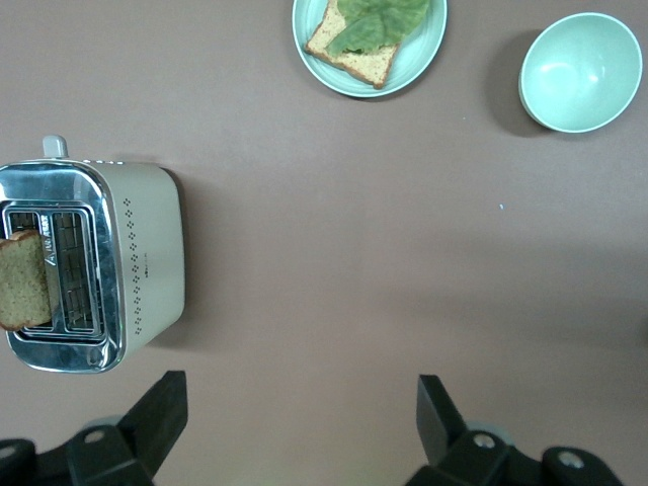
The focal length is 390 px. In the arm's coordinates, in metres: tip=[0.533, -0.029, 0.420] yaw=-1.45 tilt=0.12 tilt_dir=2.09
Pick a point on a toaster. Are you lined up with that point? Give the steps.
Toaster: pixel (106, 218)
Where the gripper would land: (351, 251)
Gap right in the image ≈ -0.257 m
Gap up in the image ≈ 0.063 m
Image right, in the arm's axes = (cos(yaw), sin(yaw)) = (cos(-1.45), sin(-1.45)) = (0.121, -0.993)
Image up, in the arm's axes = (-sin(yaw), cos(yaw)) = (0.993, 0.121)
Move = gap right * image right + gap up * image up = -0.257 * (0.121, -0.993) + 0.063 * (0.993, 0.121) = (0.031, 0.263) m
New position = tip + move = (0.533, -0.029) + (0.031, 0.263) = (0.564, 0.234) m
Length of the move = sqrt(0.031^2 + 0.263^2) = 0.265 m
Lined up (within 0.02 m)? 0.265 >= 0.02, so no
